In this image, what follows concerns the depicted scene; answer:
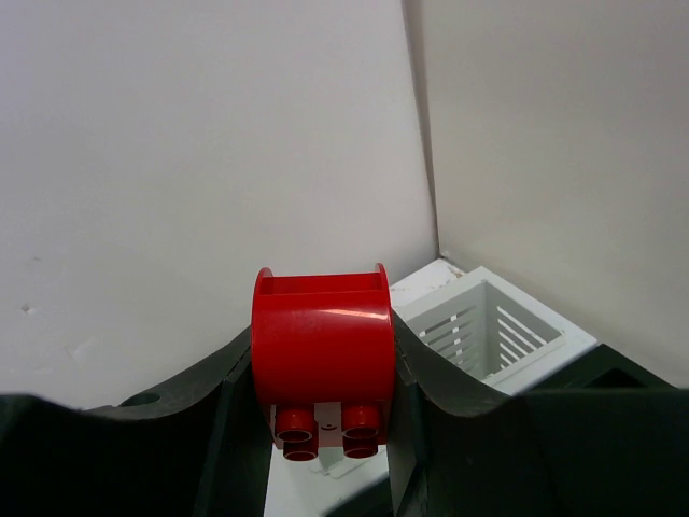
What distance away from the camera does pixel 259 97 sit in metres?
0.42

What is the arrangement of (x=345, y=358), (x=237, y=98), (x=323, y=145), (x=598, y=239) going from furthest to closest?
(x=323, y=145) → (x=237, y=98) → (x=598, y=239) → (x=345, y=358)

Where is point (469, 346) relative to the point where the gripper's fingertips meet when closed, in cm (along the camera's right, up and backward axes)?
(10.7, -5.1, -20.1)

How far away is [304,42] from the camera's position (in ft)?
1.39

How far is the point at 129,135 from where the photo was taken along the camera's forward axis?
1.252ft

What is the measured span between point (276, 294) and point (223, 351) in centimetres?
1.9

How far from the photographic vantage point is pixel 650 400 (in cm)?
3.3

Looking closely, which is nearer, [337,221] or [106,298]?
[106,298]

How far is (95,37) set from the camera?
343mm

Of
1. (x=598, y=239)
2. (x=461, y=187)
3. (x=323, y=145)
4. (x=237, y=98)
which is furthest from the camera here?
(x=461, y=187)

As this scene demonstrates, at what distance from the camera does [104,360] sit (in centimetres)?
44.8

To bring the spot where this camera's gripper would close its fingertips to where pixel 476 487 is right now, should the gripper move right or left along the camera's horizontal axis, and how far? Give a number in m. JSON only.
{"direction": "right", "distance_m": 0.020}

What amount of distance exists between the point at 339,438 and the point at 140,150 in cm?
36.7

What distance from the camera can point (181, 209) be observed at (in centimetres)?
42.9

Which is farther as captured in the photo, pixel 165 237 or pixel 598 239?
pixel 165 237

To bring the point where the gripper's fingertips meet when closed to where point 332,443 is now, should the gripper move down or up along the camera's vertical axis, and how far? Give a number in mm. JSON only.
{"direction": "down", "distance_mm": 30}

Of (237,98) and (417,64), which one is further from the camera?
(417,64)

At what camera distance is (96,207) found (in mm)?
391

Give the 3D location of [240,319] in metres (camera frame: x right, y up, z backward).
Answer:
(-0.127, -0.069, -0.511)

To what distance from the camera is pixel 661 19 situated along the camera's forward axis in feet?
0.87

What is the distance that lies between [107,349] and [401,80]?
1.446 feet

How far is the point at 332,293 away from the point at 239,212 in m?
0.38

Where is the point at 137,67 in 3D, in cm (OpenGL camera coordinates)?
(-18.1, 16.8, -36.4)

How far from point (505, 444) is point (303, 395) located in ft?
0.21

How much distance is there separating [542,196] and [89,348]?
484mm

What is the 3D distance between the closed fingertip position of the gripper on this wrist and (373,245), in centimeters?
42.0

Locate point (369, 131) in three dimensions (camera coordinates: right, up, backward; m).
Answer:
(0.027, 0.152, -0.499)
